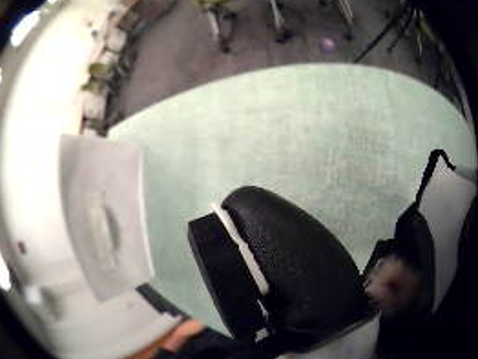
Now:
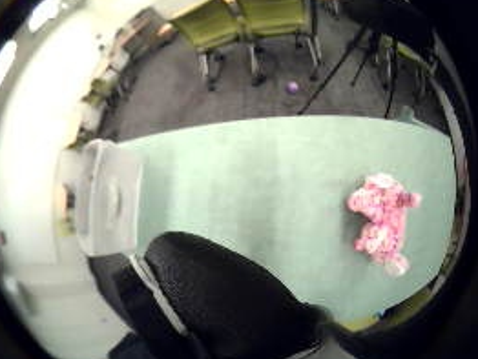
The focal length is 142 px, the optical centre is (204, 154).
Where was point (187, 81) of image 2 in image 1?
[194, 46]
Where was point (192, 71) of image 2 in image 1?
[199, 36]
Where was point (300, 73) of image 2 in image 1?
[332, 31]
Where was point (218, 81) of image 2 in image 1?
[232, 40]
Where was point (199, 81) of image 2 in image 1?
[210, 43]
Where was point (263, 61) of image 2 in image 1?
[286, 16]
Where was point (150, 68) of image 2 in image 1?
[150, 41]
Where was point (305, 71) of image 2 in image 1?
[338, 30]
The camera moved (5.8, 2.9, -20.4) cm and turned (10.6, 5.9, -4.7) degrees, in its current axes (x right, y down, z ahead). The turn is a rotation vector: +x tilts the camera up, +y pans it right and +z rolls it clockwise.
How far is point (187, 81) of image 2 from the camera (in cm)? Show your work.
Same point in image 1: (194, 46)
Lens distortion: too large to triangulate
Depth by eye ~ 155.6 cm
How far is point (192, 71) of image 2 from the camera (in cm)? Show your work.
Same point in image 1: (199, 36)
Lens distortion: too large to triangulate
Depth by eye ~ 156.8 cm
